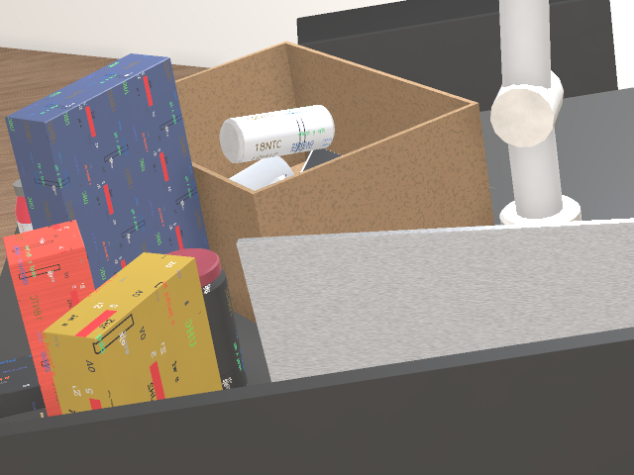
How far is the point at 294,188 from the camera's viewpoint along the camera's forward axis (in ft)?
5.878

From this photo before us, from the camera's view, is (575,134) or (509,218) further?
(575,134)

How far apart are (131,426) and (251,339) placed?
506 millimetres

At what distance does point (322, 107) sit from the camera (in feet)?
6.740

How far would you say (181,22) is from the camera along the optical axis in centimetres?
527.4

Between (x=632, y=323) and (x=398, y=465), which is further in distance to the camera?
(x=632, y=323)

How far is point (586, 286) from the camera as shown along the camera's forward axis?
4.843ft

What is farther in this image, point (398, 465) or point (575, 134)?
point (575, 134)

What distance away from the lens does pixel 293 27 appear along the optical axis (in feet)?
16.407

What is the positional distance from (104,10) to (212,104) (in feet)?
11.096

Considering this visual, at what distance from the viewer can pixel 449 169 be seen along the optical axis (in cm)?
190.2

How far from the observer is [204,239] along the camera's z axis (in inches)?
74.61

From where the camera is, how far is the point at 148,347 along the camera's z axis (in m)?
1.499

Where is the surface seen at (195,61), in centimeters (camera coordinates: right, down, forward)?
(-37.7, -54.7, 531.1)

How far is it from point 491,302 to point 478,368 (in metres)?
0.185

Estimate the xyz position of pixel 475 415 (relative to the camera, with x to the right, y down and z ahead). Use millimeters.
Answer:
(125, 140, 1346)

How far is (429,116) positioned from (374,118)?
0.121 m
